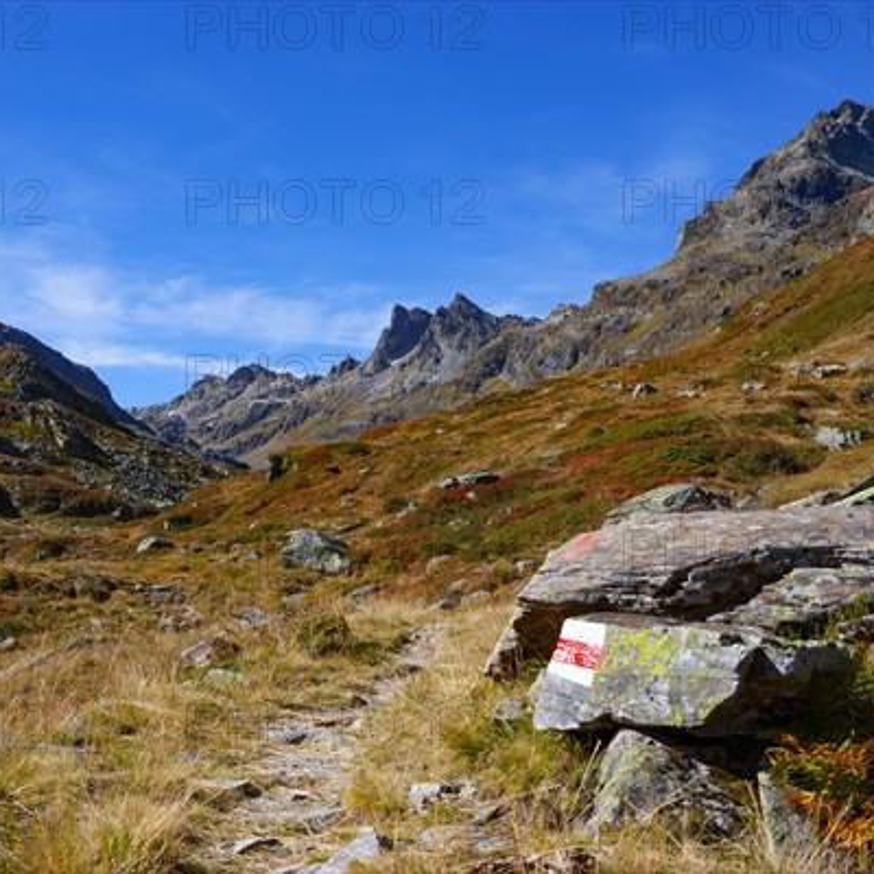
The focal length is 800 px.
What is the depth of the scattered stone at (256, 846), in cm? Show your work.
Endpoints: (225, 851), (279, 839)
True size: about 34.3 cm
Size in pixels = sqrt((279 - 225)^2 + (851 - 839)^2) = 55 px
Distance = focal length * true size / size in pixels = 800 * 34.3 / 55 = 498.9 cm
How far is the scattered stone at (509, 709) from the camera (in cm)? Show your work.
Endpoints: (491, 715), (531, 707)
True size: about 33.2 cm
Size in pixels = sqrt((531 - 491)^2 + (715 - 707)^2) = 41 px
Distance = focal length * true size / size in pixels = 800 * 33.2 / 41 = 647.8 cm
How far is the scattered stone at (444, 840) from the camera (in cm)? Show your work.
Endpoints: (416, 838), (480, 838)
True size: about 37.5 cm
Size in pixels = 480 - 416 = 64 px
Distance = focal length * true size / size in pixels = 800 * 37.5 / 64 = 468.8 cm
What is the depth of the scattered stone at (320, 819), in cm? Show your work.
Endpoints: (296, 824), (344, 811)
True size: about 34.2 cm
Size in pixels = sqrt((344 - 296)^2 + (824 - 811)^2) = 50 px
Distance = focal length * true size / size in pixels = 800 * 34.2 / 50 = 547.2 cm
